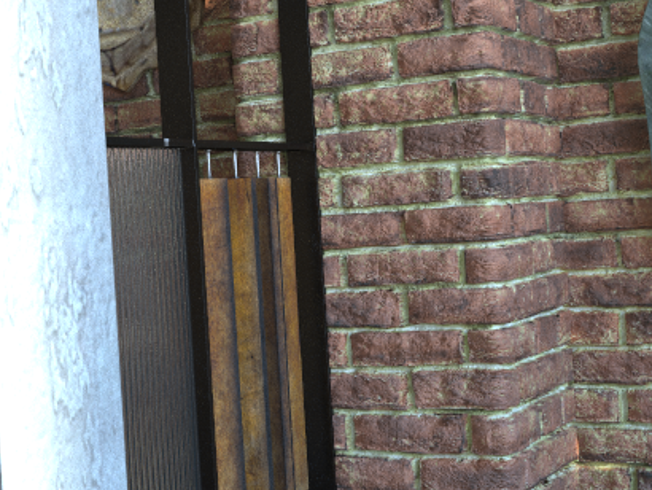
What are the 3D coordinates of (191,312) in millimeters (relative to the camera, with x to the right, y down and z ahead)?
(-186, 94, 1950)

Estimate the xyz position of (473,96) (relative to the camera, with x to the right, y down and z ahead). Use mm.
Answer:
(217, -225, 2189)

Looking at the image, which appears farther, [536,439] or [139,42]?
[139,42]

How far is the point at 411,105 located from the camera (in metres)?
2.23

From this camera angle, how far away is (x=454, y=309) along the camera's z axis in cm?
222

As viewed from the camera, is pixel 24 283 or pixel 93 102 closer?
pixel 24 283

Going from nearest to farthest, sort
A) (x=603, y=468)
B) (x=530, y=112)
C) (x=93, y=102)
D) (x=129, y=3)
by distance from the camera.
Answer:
(x=93, y=102) → (x=530, y=112) → (x=603, y=468) → (x=129, y=3)

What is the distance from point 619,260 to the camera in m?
2.49

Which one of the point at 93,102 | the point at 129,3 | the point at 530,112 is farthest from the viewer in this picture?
the point at 129,3

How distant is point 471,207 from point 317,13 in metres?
0.40

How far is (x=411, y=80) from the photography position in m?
2.24

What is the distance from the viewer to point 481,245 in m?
2.21

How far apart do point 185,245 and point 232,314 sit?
0.15 metres

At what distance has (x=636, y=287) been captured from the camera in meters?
2.47

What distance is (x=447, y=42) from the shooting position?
2201mm

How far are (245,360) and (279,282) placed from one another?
0.13 meters

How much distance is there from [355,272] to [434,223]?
0.15 metres

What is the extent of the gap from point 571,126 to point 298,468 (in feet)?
2.51

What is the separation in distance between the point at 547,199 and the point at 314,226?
1.41 ft

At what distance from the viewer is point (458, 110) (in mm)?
2214

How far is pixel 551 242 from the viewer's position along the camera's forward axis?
2.43m

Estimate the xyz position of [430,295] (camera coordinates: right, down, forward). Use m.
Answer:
(0.16, 0.08, 2.23)

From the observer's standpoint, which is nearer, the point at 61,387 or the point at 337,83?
the point at 61,387
